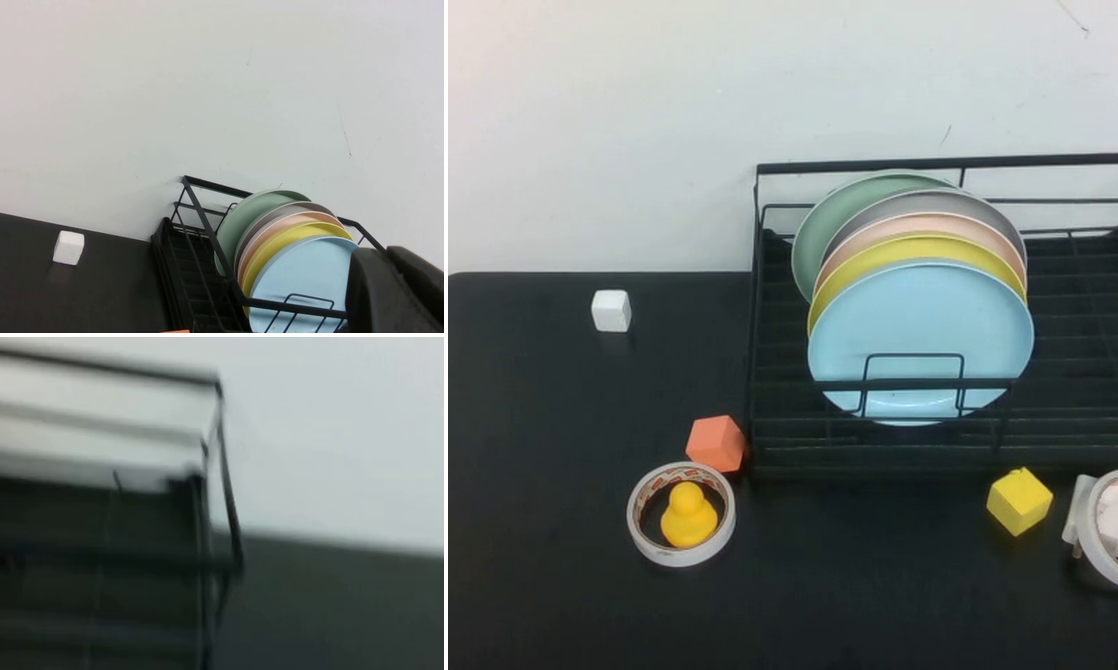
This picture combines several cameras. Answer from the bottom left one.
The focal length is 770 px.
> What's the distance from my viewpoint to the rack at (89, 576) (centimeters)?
57.0
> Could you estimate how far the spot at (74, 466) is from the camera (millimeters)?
696
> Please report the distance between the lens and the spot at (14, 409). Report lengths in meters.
0.669
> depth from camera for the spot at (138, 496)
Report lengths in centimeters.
68.9
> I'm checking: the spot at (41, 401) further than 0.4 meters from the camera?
yes
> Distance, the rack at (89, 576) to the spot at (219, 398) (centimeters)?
19.3
